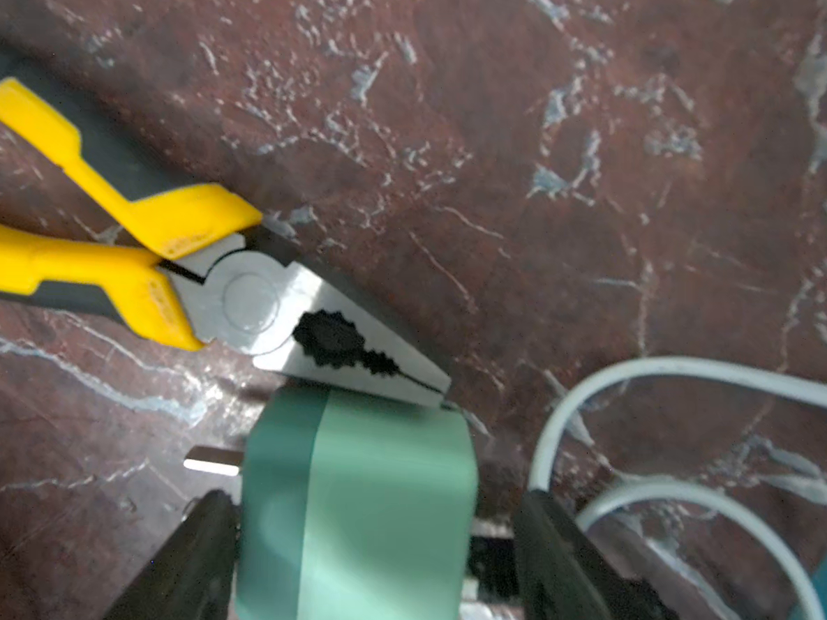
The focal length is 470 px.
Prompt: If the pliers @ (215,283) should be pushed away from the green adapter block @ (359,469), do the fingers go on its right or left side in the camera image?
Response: Right.

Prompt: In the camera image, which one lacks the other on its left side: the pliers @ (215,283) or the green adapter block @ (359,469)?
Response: The pliers.

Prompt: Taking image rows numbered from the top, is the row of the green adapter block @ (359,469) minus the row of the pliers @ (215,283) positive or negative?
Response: Positive.

